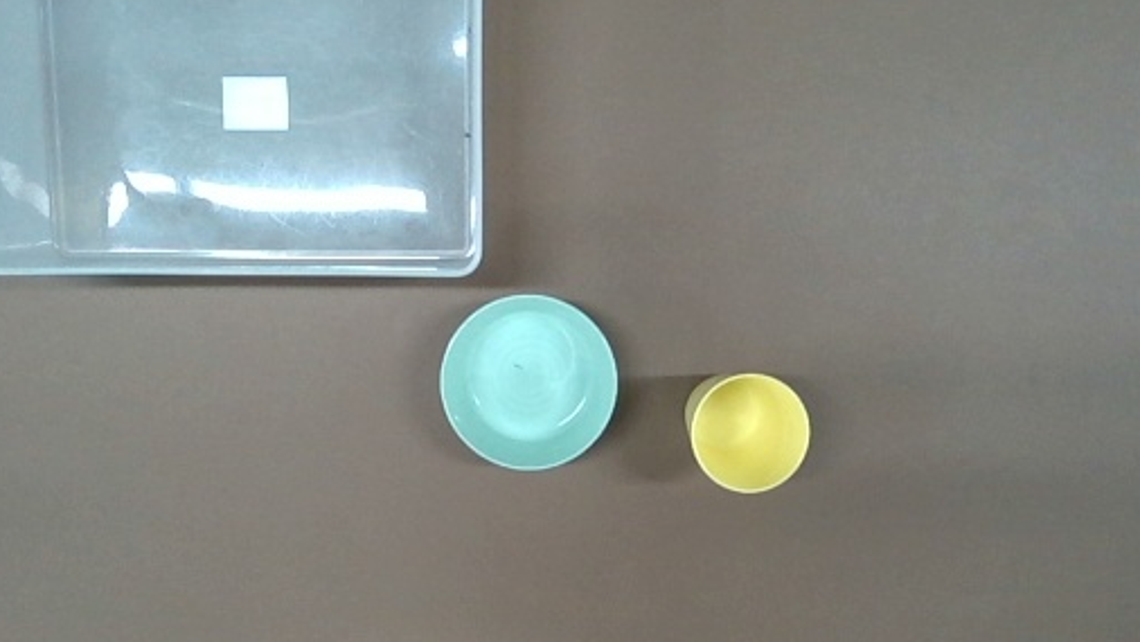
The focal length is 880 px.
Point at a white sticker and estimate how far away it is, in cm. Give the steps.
Position in the image: (255, 100)
Opposite edges: (224, 103), (287, 103)
Size in pixels = 287 - 224 = 63 px
True size ≈ 4.4 cm
Distance = focal length * true size / size in pixels = 880 * 4.4 / 63 = 61.5 cm
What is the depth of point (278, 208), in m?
0.615
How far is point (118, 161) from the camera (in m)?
0.608
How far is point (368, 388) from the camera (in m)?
0.633
